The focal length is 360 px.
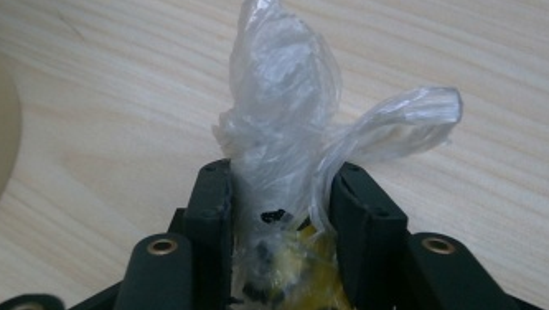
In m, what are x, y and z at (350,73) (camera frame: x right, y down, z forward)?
(0.032, -0.035, 0.157)

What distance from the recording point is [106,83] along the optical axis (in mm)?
142

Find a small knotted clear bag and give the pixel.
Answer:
(287,91)

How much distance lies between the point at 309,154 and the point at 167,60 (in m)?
0.086

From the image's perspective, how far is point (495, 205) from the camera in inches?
5.31

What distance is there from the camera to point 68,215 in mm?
115

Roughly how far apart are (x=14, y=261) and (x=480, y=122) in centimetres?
17.9

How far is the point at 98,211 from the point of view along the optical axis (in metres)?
0.117

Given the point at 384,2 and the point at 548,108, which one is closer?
the point at 548,108

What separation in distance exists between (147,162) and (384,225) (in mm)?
88

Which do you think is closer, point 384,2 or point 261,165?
point 261,165

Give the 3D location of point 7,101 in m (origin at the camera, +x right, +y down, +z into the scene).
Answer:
(-0.096, -0.019, 0.121)

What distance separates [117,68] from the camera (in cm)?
14.6

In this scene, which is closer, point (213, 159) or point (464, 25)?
point (213, 159)

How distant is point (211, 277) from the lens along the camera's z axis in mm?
74

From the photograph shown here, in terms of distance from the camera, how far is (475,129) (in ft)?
0.493

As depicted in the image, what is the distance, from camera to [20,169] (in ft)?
0.396

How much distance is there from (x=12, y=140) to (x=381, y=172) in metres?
0.129
